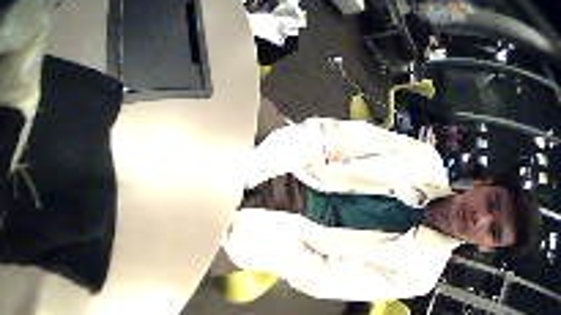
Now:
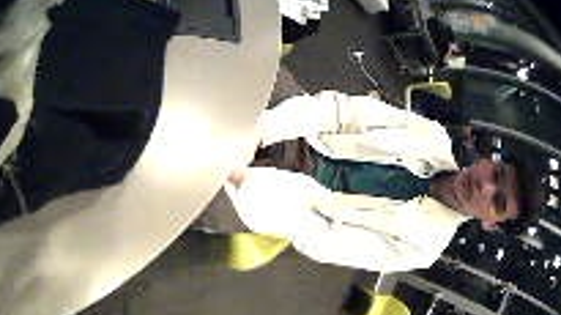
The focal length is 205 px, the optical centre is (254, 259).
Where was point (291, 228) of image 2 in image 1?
[287, 269]
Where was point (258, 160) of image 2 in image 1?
[247, 200]
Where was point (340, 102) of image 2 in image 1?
[327, 130]
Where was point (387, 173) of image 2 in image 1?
[380, 205]
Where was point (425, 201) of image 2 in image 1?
[420, 231]
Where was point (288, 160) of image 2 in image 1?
[278, 198]
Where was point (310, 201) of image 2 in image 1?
[304, 240]
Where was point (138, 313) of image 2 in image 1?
out of view
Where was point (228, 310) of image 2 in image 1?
out of view
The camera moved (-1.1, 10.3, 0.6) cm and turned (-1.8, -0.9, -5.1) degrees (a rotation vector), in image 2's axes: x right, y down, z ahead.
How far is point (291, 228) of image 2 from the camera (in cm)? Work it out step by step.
Match in image 1: (287, 269)
Lens distortion: small
Without the rotation = (287, 269) rotated by (1.8, 0.9, 5.1) degrees = (290, 266)
Disparity in y = 266 - 228 = 38 px
Pixels from centre = 266 - 259 = 7 px
Depth = (focal length * move down - pixels from centre * move ahead) / disparity = (205 * 10.3 - 7 * 0.6) / 38 = (2111.5 - 4.2) / 38 = 2107.3 / 38 = 55.5 cm
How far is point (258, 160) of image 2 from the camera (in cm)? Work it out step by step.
Match in image 1: (247, 200)
Lens distortion: too large to triangulate
Depth by eye ~ 58.0 cm
